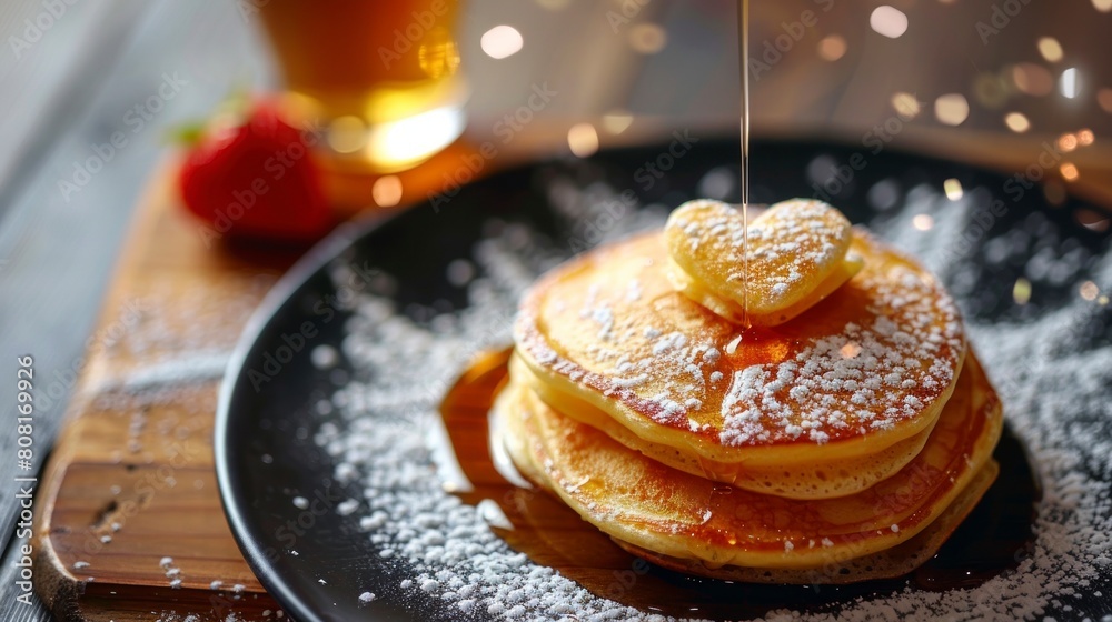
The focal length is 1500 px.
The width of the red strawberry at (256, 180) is 40 millimeters.
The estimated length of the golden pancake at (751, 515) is 95 millimeters.
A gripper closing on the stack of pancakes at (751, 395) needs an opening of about 101 millimeters.
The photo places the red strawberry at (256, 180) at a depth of 432 millimeters.
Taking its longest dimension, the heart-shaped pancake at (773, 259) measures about 40 millimeters.
